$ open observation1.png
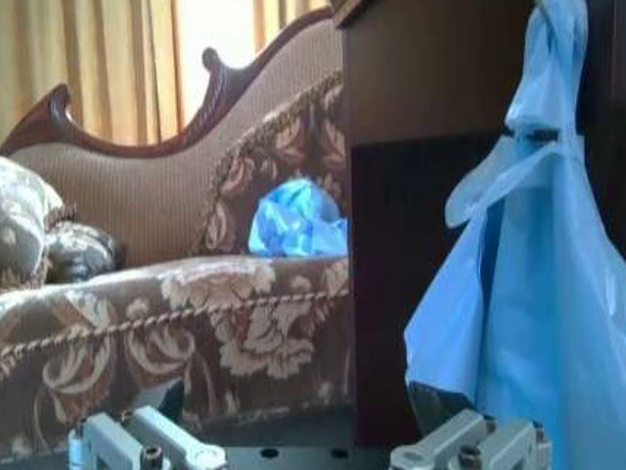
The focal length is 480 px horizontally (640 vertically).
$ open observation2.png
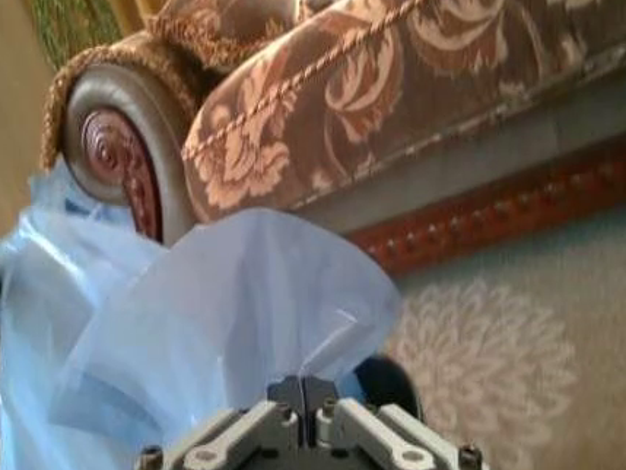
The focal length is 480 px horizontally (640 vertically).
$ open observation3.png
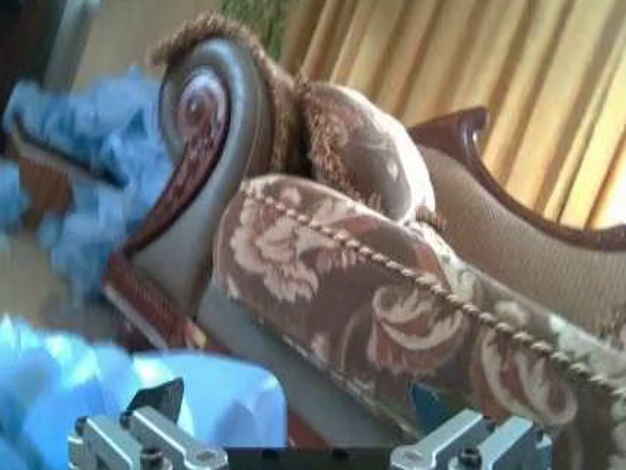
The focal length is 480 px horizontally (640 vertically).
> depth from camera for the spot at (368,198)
approx. 98.6 centimetres
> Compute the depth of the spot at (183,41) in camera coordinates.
approx. 102.7 centimetres
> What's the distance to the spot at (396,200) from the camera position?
approx. 104.5 centimetres
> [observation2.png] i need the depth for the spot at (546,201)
approx. 82.6 centimetres
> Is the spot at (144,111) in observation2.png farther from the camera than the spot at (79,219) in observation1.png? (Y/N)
N
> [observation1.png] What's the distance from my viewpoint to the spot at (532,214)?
approx. 26.9 centimetres
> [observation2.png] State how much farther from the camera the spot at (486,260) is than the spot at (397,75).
approx. 23.1 centimetres
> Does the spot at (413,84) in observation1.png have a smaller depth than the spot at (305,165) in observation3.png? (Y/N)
Y
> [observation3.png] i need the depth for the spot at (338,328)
approx. 75.4 centimetres
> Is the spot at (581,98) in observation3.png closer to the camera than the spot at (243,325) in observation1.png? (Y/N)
N
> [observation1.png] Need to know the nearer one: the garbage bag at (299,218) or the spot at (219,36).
the garbage bag at (299,218)
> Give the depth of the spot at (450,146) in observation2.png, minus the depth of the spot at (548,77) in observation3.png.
-133.7 centimetres
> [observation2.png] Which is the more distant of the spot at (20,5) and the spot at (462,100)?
the spot at (20,5)
